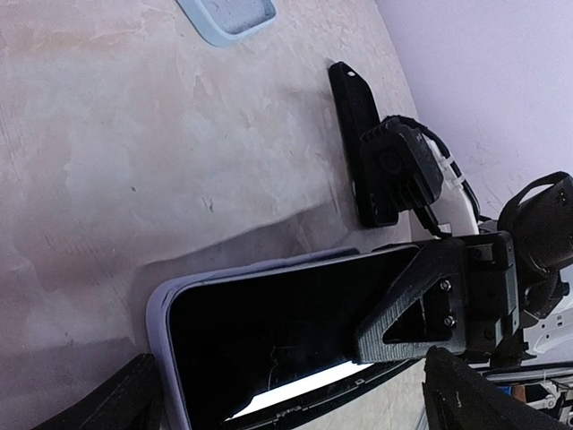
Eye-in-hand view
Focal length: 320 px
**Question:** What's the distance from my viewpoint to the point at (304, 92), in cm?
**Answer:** 21.8

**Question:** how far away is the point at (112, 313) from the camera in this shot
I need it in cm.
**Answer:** 9.1

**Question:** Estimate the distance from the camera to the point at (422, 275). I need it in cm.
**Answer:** 15.0

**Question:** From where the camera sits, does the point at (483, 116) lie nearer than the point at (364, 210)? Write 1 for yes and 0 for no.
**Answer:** 0

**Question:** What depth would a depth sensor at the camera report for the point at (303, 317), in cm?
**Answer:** 12.5

